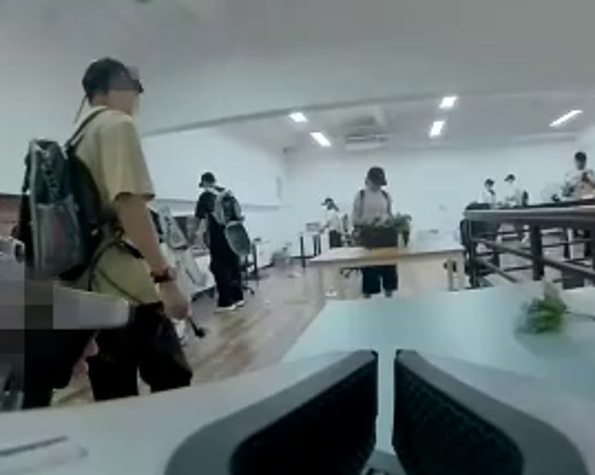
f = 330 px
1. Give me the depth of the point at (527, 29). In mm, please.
Around 2366 mm.
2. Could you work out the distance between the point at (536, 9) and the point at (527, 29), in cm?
Around 27.0 cm.
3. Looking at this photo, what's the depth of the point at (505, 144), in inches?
Around 184.9 in.
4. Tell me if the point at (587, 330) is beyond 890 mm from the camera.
No.
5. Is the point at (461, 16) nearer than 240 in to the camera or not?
Yes.
